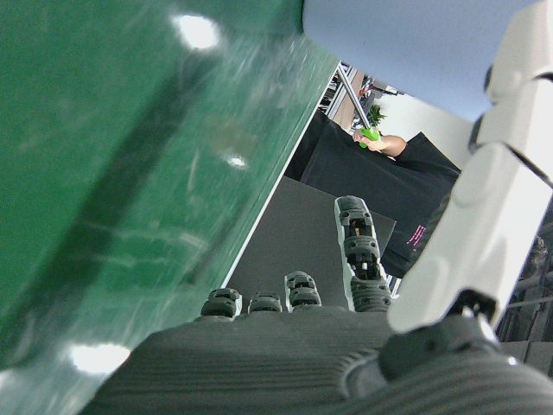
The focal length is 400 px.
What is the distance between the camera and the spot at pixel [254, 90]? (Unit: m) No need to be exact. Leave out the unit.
0.17
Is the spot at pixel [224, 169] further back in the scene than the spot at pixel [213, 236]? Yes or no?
no
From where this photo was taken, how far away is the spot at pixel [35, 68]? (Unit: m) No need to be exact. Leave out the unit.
0.06
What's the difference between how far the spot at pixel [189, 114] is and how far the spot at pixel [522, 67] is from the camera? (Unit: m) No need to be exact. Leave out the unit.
0.05
